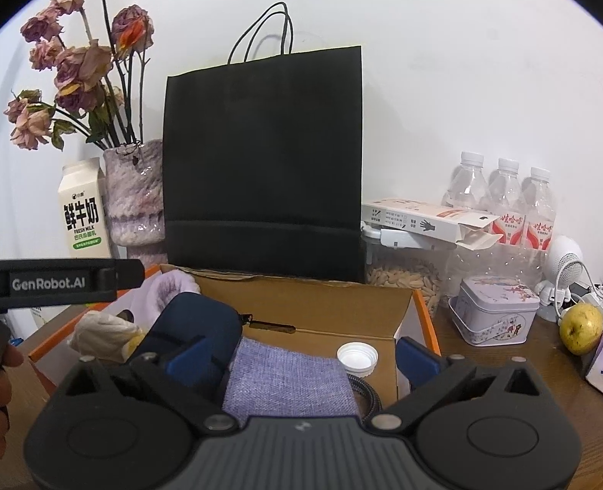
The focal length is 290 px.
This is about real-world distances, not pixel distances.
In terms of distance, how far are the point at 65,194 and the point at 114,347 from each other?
27.4cm

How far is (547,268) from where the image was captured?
321 mm

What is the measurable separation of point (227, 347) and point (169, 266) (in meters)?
0.186

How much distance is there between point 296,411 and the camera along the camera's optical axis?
6.79 inches

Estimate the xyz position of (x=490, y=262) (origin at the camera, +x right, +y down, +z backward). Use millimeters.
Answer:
(269, 19, -343)

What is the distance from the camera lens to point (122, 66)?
25.5 centimetres

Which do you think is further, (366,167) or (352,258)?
(366,167)

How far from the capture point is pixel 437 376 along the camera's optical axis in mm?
71

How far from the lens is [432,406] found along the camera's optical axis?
0.057 m

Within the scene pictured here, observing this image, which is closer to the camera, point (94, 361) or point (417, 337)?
point (94, 361)

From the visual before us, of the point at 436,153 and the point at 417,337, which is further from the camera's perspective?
the point at 436,153

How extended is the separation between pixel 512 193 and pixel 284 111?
0.336 meters

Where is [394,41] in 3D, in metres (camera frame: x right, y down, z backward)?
(0.132, -0.302, -0.322)

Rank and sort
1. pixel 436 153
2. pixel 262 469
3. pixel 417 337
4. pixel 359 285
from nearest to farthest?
pixel 262 469 < pixel 417 337 < pixel 359 285 < pixel 436 153

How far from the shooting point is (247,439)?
0.046 meters

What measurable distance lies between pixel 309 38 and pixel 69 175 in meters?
0.419

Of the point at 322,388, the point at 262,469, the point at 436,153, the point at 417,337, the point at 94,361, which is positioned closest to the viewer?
the point at 262,469

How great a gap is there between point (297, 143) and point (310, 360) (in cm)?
21.8

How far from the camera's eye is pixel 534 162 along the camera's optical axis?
0.323 meters

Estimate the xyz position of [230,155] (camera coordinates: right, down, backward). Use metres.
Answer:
(-0.081, -0.105, -0.314)

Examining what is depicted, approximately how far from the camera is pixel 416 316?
254mm

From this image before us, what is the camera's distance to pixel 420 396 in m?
0.061

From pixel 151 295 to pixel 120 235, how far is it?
128mm
